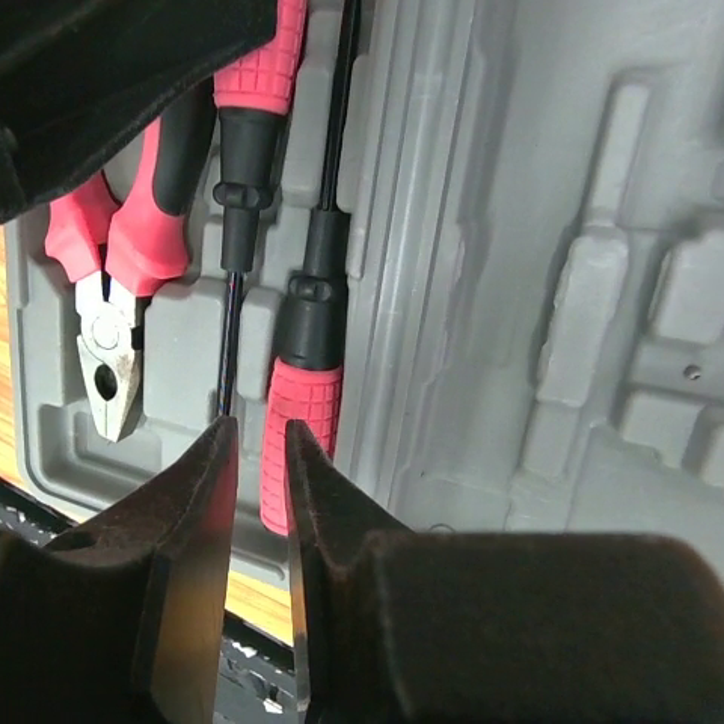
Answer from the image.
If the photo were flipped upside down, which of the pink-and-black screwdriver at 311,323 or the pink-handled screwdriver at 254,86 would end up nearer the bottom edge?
the pink-handled screwdriver
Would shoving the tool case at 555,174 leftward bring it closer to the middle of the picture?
yes
